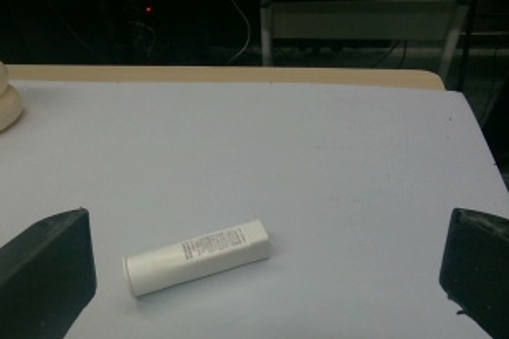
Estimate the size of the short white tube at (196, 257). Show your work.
Actual size ≈ 8.6 cm
Opposite edges: (127, 278), (268, 237)
Apparent size = √((268 − 127)² + (278 − 237)²) = 147 px
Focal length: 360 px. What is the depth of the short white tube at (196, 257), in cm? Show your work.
Depth = focal length × actual size ÷ apparent size = 360 × 8.6 ÷ 147 = 21.1 cm
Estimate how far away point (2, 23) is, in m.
1.430
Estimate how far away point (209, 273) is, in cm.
22.0
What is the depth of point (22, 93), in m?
0.463
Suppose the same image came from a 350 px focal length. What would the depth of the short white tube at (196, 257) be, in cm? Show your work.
Depth = focal length × actual size ÷ apparent size = 350 × 8.6 ÷ 147 = 20.5 cm
